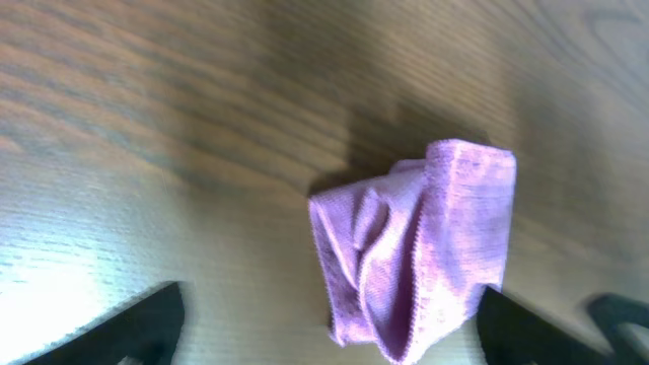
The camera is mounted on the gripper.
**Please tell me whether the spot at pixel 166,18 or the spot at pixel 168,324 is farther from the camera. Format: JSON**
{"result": "spot at pixel 166,18"}

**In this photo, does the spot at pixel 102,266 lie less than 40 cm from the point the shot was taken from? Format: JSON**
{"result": true}

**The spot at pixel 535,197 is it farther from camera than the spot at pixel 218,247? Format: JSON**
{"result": true}

